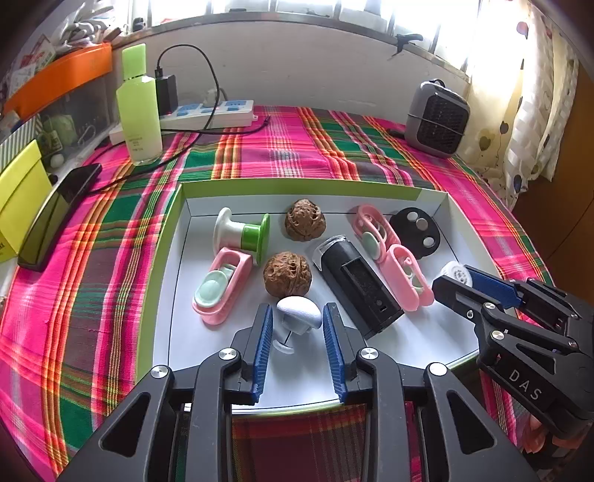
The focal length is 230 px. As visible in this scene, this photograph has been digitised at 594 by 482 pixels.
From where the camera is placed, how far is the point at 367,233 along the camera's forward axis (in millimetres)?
168

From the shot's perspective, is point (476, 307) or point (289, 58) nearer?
point (476, 307)

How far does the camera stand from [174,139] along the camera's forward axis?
270 mm

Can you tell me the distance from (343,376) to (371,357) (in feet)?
0.042

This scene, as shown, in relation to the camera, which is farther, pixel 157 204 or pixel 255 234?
pixel 157 204

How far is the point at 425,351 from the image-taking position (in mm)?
126

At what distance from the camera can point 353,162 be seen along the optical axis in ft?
0.853

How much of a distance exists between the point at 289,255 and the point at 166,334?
0.286ft

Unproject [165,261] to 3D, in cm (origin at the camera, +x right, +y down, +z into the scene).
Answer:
(-7.8, 0.6, 12.1)

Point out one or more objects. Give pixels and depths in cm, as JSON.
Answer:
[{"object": "white knob", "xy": [299, 313], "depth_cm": 11.1}, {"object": "black disc", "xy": [418, 232], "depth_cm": 16.8}, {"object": "green-and-white spool", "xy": [243, 234], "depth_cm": 13.8}, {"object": "black box", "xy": [358, 286], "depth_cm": 12.9}]

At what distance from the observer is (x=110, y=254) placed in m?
0.144

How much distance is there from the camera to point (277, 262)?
5.10 inches

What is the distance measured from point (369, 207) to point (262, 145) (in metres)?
0.167

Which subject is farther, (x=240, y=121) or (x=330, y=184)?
(x=240, y=121)

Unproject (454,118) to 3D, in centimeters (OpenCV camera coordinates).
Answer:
(27.4, -23.3, 27.7)

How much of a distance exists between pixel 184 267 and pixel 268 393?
98 millimetres

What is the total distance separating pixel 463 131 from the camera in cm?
29.1

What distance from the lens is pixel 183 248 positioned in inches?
5.99
